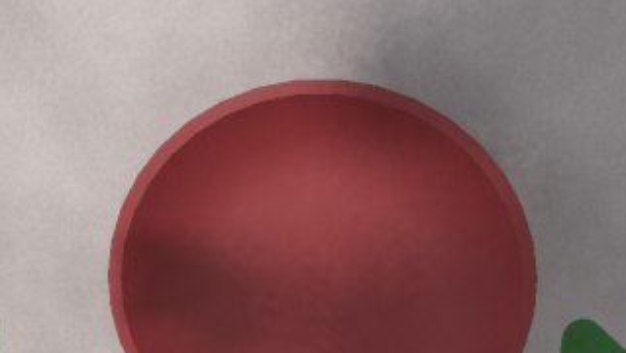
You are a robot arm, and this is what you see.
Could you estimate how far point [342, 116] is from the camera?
5.4 inches
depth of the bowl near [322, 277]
6.1 inches
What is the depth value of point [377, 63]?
5.8 inches
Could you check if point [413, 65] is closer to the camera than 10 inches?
yes
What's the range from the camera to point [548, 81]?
5.8 inches
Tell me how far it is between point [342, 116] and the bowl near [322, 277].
1.6 inches
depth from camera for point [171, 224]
5.7 inches
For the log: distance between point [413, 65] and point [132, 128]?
2.7 inches
